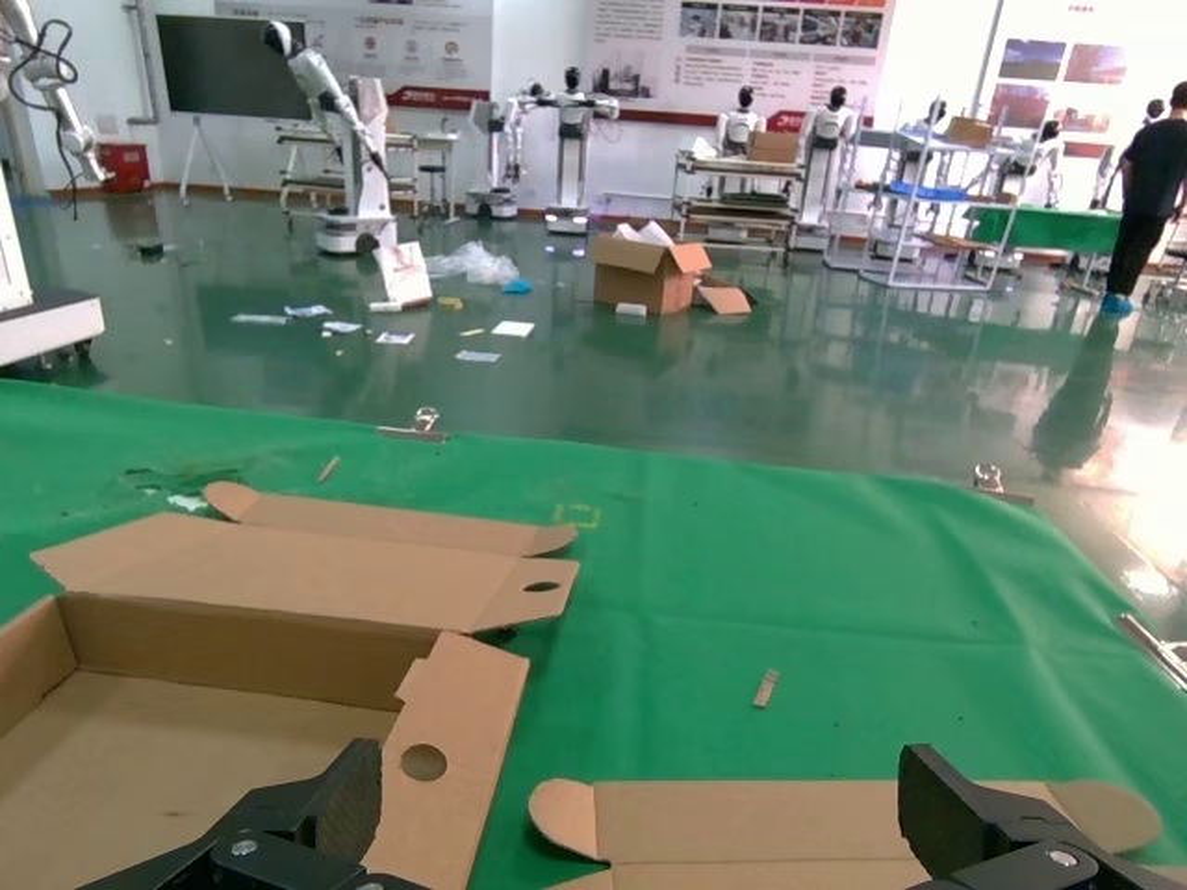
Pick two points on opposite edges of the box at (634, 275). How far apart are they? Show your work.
Actual span ≈ 55.7 cm
Opposite edges: (596, 272), (694, 280)
Span in pixels = sqrt((694 - 596)^2 + (280 - 272)^2) = 98 px
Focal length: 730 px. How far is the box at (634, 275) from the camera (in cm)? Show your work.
Depth = focal length * actual span / span in pixels = 730 * 55.7 / 98 = 414.9 cm
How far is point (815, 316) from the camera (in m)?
4.252
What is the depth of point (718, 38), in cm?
543.4
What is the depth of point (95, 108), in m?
5.348
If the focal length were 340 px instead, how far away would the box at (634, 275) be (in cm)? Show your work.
Depth = focal length * actual span / span in pixels = 340 * 55.7 / 98 = 193.2 cm
